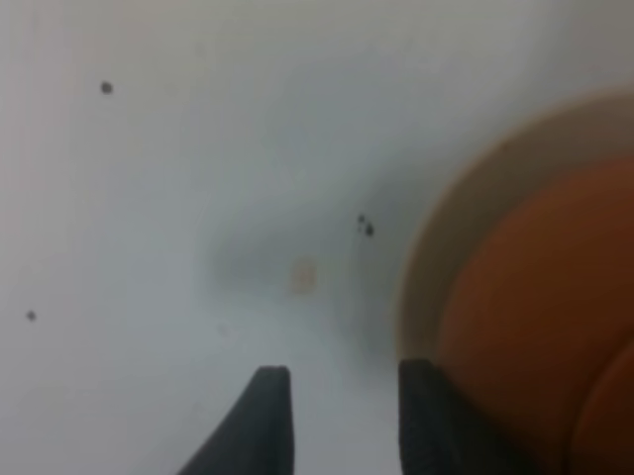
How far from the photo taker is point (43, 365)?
0.16 meters

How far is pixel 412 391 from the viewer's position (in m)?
0.10

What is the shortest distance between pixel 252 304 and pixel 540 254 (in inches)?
2.70

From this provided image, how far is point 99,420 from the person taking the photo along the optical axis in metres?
0.16

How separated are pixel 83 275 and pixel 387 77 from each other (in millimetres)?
88

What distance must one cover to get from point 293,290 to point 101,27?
2.97 inches

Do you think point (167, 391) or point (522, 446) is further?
point (167, 391)

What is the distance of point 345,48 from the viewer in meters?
0.13

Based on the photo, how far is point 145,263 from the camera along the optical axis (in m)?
0.15

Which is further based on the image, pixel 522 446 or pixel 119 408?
pixel 119 408

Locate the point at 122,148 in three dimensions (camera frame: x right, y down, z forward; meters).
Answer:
(-0.046, -0.022, 0.143)

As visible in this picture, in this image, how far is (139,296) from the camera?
14.9 cm

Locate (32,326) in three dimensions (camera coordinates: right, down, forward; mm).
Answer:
(-73, 22, 155)

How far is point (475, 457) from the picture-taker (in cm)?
8.1

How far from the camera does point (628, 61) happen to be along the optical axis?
12.4 centimetres

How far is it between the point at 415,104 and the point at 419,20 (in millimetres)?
17

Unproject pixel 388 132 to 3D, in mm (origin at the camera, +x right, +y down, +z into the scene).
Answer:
(17, -25, 134)

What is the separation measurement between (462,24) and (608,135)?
0.127ft

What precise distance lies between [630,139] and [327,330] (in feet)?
0.26

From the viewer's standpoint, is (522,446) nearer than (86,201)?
Yes

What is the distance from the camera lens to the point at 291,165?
138 millimetres
